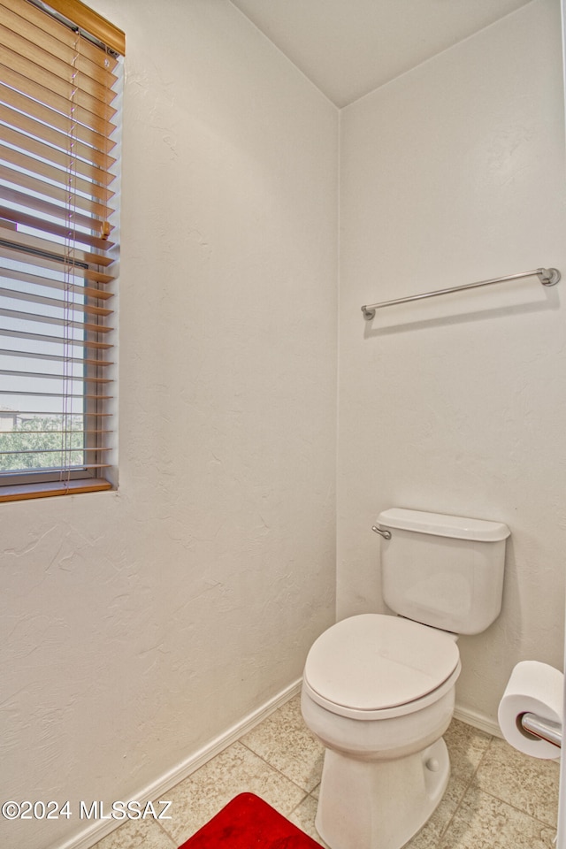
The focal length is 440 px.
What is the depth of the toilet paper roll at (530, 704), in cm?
43.2
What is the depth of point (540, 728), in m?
0.412
